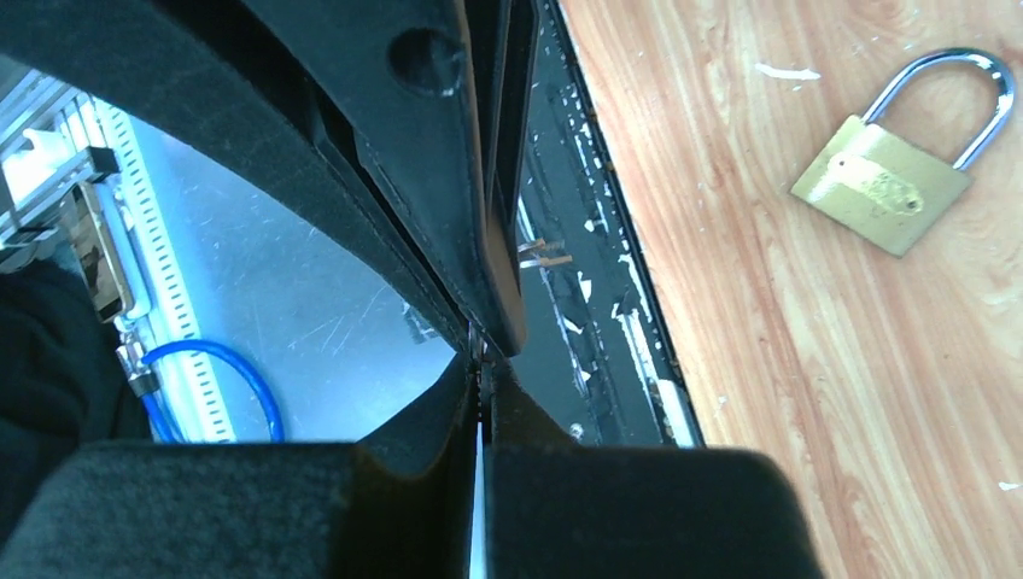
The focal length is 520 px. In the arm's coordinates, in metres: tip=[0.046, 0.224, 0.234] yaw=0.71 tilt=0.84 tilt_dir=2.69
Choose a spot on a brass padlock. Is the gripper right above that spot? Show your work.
Brass padlock: pixel (878, 183)
Going straight down, the gripper lands at: (633, 282)
Offset right in the picture ~ 0.131 m
Offset up in the picture ~ 0.060 m
Picture right, in the arm's axes = (cos(yaw), sin(yaw)) = (cos(0.71), sin(0.71)) = (0.758, 0.652)
Picture up, in the arm's axes = (-sin(yaw), cos(yaw)) = (-0.652, 0.758)
Move = offset right * picture right + offset up * picture up = 0.131 * (0.758, 0.652) + 0.060 * (-0.652, 0.758) = (0.060, 0.131) m
New position = tip + move = (0.046, 0.224) + (0.060, 0.131) = (0.106, 0.355) m
Length of the move = sqrt(0.060**2 + 0.131**2) = 0.144 m
Lined up (within 0.02 m)? 0.144 >= 0.02, so no
